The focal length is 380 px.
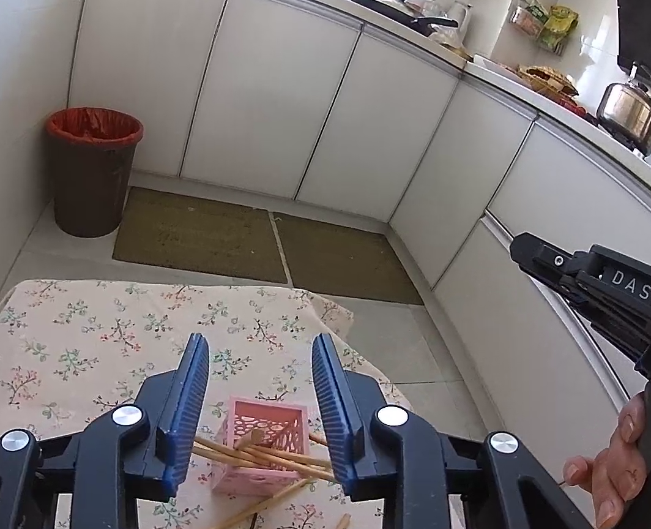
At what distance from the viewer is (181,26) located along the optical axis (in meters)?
0.813

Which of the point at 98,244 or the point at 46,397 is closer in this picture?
the point at 46,397

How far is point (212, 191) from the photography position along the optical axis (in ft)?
3.944

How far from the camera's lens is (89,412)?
330mm

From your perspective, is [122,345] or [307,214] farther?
[307,214]

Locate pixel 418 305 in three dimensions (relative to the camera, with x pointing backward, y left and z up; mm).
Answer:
(-1256, -317, -139)

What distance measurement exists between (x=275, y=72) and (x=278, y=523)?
105.5cm

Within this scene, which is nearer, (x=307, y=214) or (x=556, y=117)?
(x=556, y=117)

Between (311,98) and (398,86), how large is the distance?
11.45 inches

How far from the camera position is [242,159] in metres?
1.141

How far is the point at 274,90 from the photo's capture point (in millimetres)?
1017

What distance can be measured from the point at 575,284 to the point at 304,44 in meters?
1.020

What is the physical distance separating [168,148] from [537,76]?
52.72 inches

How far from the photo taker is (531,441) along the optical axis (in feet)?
2.447

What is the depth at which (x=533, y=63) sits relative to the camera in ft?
4.437

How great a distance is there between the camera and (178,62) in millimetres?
879

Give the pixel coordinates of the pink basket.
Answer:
(263, 444)

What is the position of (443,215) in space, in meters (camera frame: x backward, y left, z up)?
(-1.187, -0.388, 0.154)
